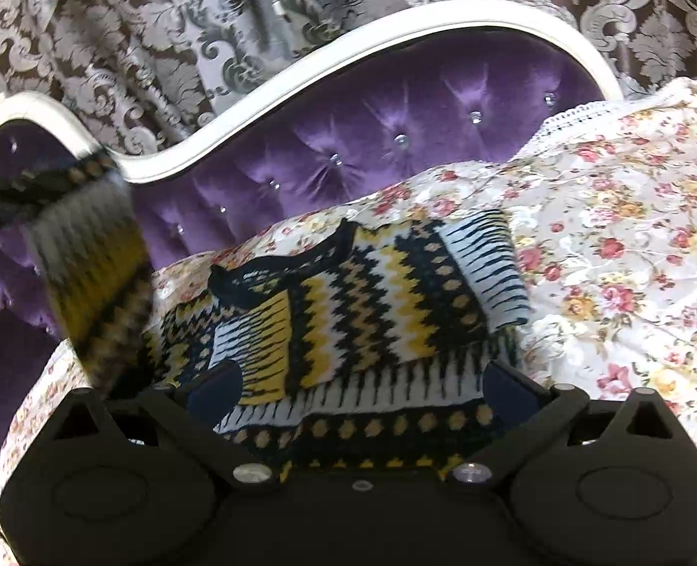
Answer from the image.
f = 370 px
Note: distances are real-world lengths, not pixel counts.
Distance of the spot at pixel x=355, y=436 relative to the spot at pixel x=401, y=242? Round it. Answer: 0.16 metres.
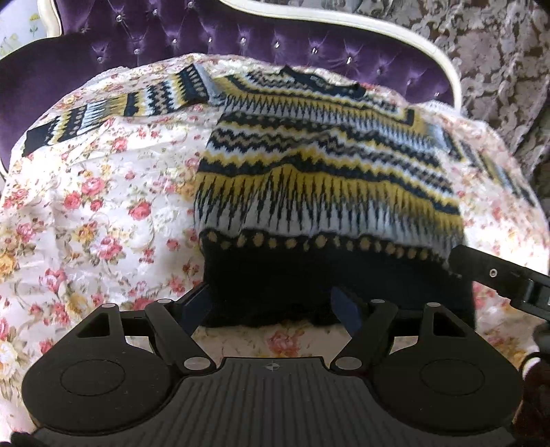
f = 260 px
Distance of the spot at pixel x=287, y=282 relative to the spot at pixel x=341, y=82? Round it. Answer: 0.51 metres.
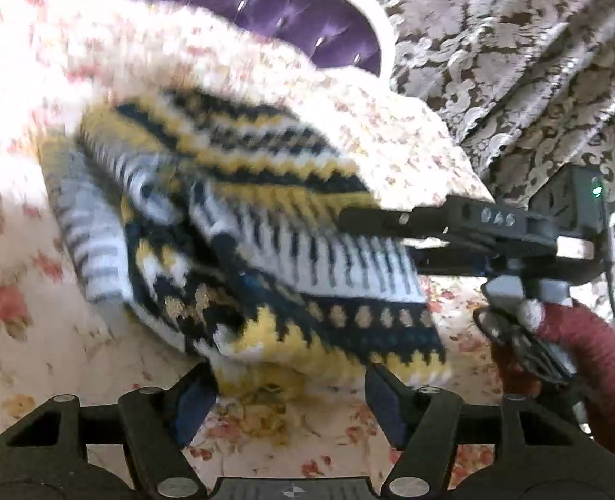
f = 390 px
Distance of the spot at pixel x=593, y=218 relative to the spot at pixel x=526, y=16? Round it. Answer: 0.81 metres.
